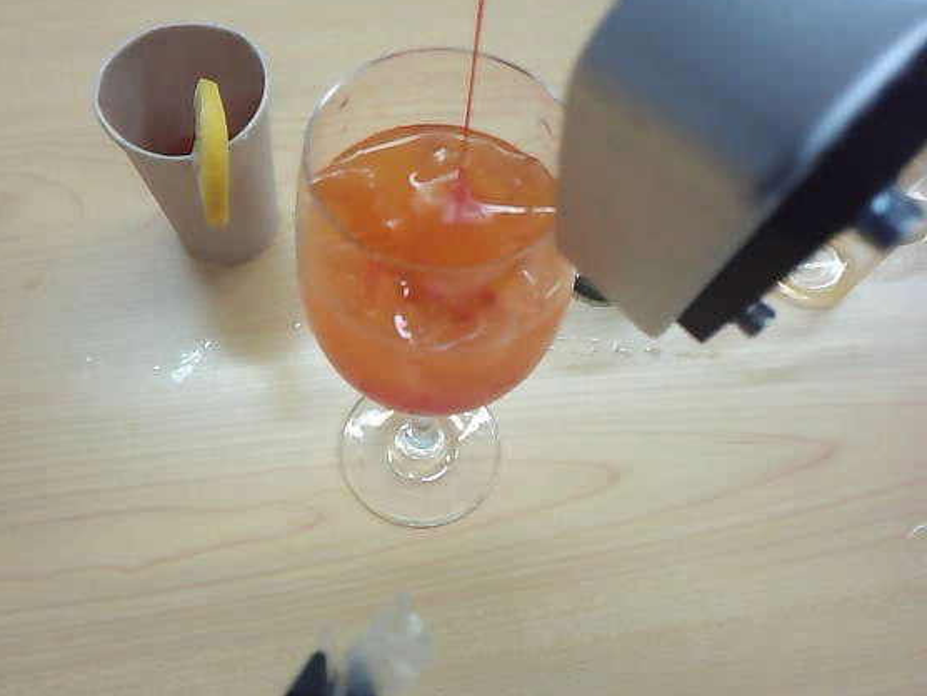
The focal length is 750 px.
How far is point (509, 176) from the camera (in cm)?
19.5
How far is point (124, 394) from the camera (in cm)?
35.9
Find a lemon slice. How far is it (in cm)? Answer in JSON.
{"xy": [210, 119], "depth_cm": 27.6}
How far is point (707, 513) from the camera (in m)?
0.34
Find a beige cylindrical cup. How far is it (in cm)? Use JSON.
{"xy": [144, 95], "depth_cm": 34.3}
